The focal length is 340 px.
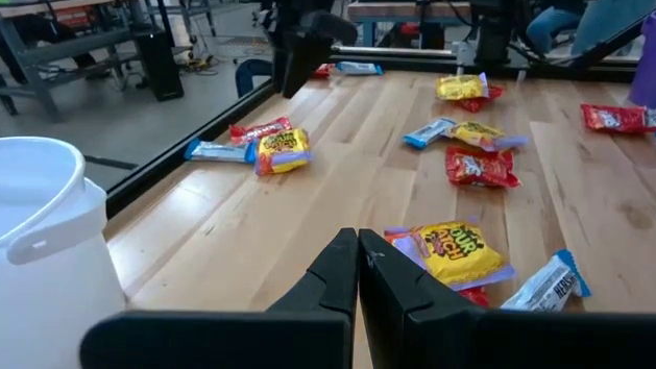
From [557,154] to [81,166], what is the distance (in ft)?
1.50

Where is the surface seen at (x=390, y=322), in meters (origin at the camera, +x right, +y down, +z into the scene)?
(0.013, 0.028, 0.068)

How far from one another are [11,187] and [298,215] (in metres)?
0.21

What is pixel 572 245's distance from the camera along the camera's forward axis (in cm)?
27.4

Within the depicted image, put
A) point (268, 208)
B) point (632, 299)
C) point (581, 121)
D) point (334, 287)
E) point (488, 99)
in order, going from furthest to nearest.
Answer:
point (488, 99) → point (581, 121) → point (268, 208) → point (632, 299) → point (334, 287)

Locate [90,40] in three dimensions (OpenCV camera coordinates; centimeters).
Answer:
(-214.8, -130.5, 303.3)

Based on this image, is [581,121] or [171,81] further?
[171,81]

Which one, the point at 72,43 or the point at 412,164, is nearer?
the point at 412,164

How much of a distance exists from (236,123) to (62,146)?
31.3 centimetres

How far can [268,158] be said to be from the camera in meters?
0.38

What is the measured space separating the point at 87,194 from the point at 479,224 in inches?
11.59

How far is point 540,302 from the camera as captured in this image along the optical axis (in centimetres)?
20.8

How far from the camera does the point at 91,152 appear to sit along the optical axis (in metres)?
2.37

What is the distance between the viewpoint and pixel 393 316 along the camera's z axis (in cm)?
6.7

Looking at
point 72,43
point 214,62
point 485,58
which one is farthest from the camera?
point 214,62

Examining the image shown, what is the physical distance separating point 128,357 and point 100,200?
0.19m

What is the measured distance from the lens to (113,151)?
237.4 centimetres

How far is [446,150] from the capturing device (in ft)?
1.33

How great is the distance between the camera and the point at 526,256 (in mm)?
267

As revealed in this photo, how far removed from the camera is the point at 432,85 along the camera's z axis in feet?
1.99

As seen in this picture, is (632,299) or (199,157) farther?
(199,157)

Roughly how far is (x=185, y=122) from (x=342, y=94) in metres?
2.47

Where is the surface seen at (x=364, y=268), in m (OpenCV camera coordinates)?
(0.009, 0.021, 0.086)
